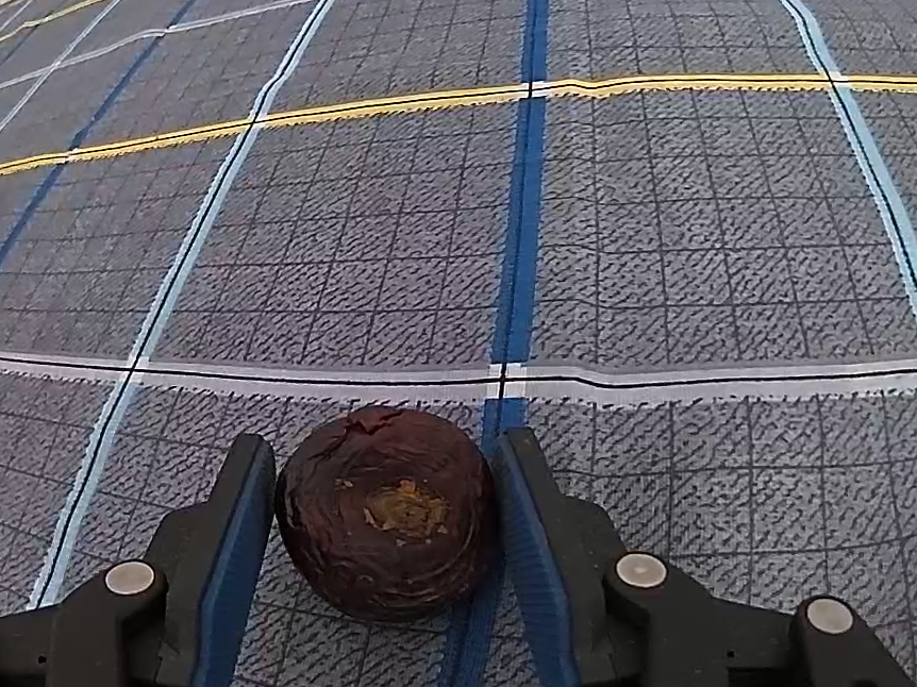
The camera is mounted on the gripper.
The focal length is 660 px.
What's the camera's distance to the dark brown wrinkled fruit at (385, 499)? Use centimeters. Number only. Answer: 10.4
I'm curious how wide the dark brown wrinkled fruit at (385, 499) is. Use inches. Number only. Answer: 1.4
